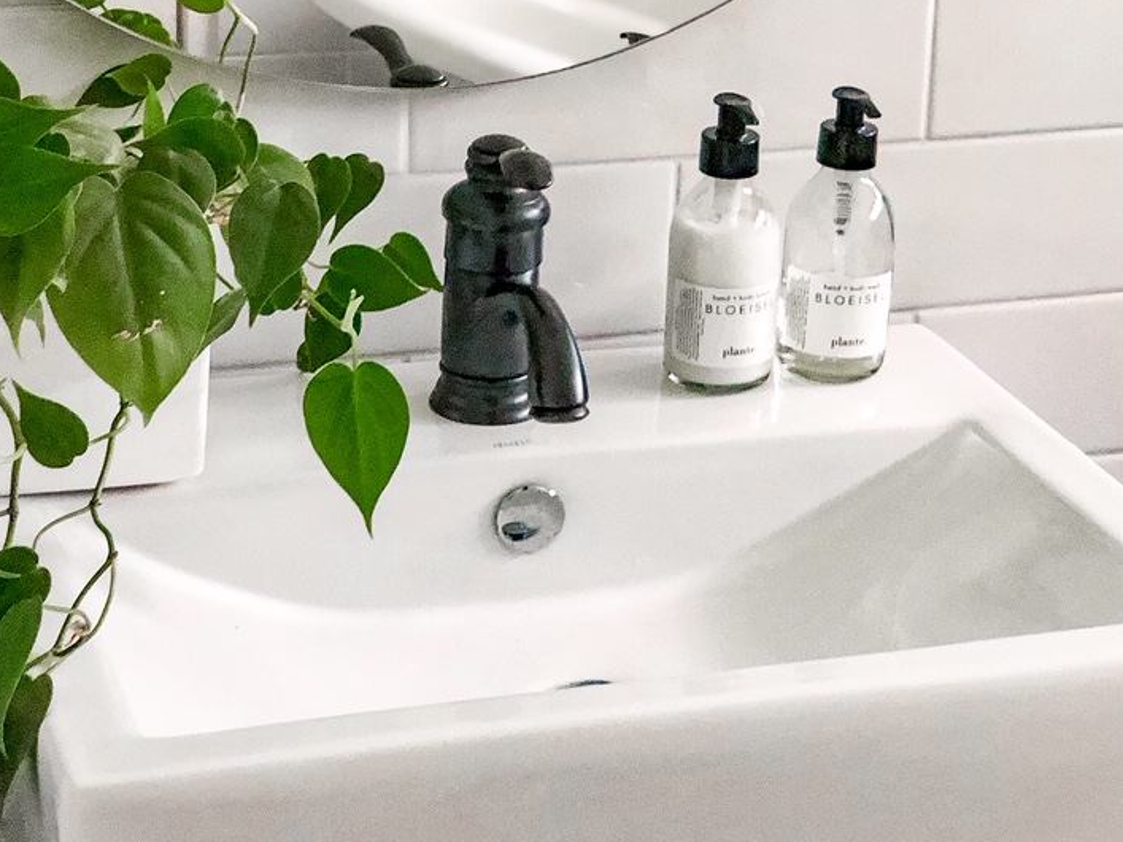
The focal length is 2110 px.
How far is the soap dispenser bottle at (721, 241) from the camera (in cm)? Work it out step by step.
Opposite edges: (732, 92), (715, 392)
Actual size ~ 16.7 cm
Apparent size = sqrt((732 - 715)**2 + (392 - 92)**2) = 300 px
Depth = focal length * actual size / apparent size = 2110 * 16.7 / 300 = 117.5 cm
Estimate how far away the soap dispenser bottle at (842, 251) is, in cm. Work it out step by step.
Opposite edges: (847, 86), (831, 381)
Actual size ~ 16.9 cm
Apparent size = sqrt((847 - 831)**2 + (381 - 86)**2) = 295 px
Depth = focal length * actual size / apparent size = 2110 * 16.9 / 295 = 120.9 cm
